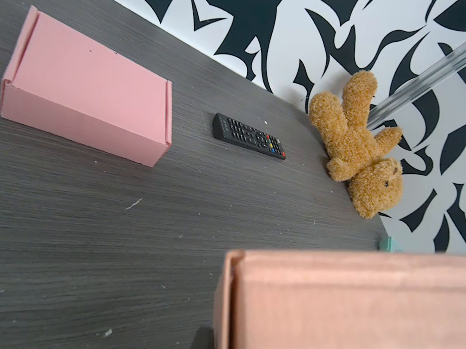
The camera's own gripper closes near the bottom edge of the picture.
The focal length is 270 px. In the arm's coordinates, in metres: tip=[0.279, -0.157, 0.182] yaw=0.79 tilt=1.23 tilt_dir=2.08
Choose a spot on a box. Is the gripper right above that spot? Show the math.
Box: at (76, 91)
Going straight down, the gripper lands at: (219, 346)
Offset right in the image ≈ -0.079 m
Offset up in the image ≈ 0.212 m
Image right, in the arm's axes = (cos(yaw), sin(yaw)) = (cos(0.79), sin(0.79)) = (0.704, 0.710)
Image up, in the arm's axes = (-sin(yaw), cos(yaw)) = (-0.710, 0.704)
Move = offset right * image right + offset up * image up = -0.079 * (0.704, 0.710) + 0.212 * (-0.710, 0.704) = (-0.206, 0.093) m
New position = tip + move = (0.279, -0.157) + (-0.206, 0.093) = (0.073, -0.064) m
Distance to move = sqrt((-0.206)^2 + 0.093^2) = 0.226 m
Lined up (within 0.02 m)? 0.226 >= 0.02, so no
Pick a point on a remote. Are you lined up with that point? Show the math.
Remote: at (229, 129)
Going straight down, the gripper lands at: (219, 346)
Offset right in the image ≈ 0.124 m
Offset up in the image ≈ 0.316 m
Image right, in the arm's axes = (cos(yaw), sin(yaw)) = (cos(0.79), sin(0.79)) = (0.704, 0.710)
Image up, in the arm's axes = (-sin(yaw), cos(yaw)) = (-0.710, 0.704)
Move = offset right * image right + offset up * image up = 0.124 * (0.704, 0.710) + 0.316 * (-0.710, 0.704) = (-0.137, 0.311) m
New position = tip + move = (0.279, -0.157) + (-0.137, 0.311) = (0.142, 0.154) m
Distance to move = sqrt((-0.137)^2 + 0.311^2) = 0.340 m
Lined up (within 0.02 m)? 0.340 >= 0.02, so no
